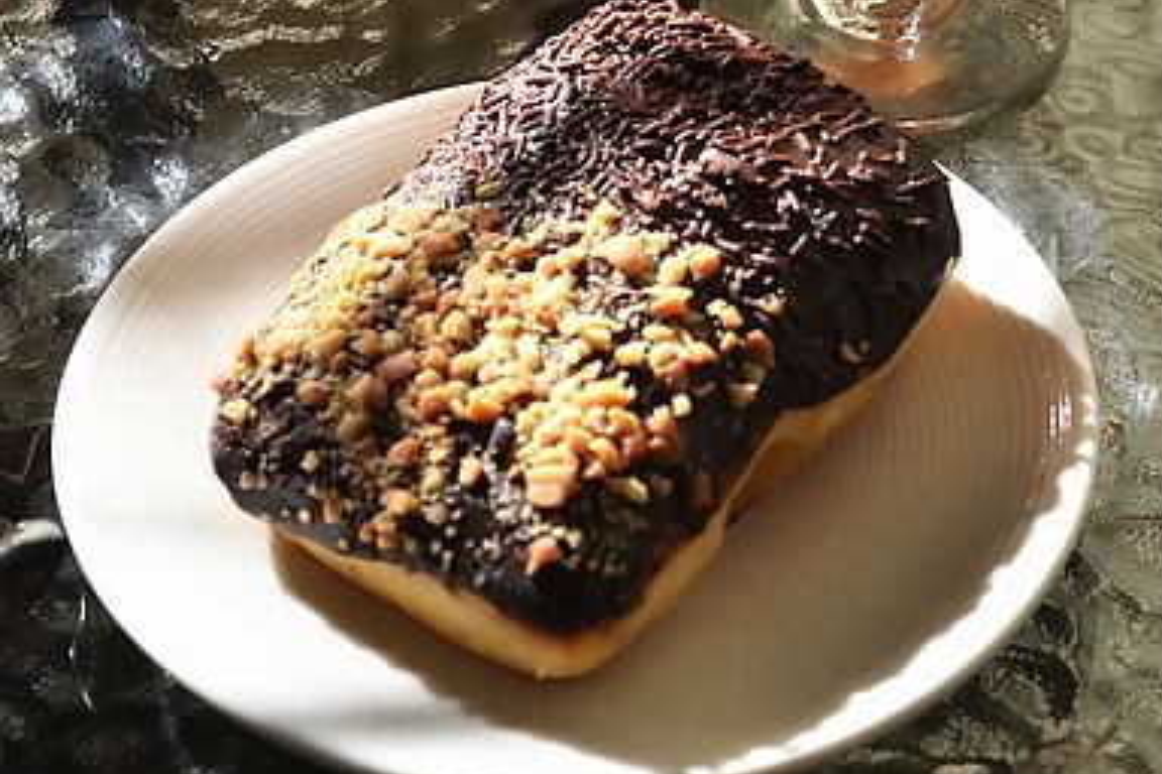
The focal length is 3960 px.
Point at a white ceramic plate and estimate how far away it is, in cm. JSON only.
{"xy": [682, 687], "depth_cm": 58.0}
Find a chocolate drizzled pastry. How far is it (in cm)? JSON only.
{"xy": [588, 328], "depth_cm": 59.6}
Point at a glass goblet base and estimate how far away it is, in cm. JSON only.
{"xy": [912, 25], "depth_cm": 74.0}
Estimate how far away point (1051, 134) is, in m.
0.711
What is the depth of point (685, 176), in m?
0.621
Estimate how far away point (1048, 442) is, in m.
0.614
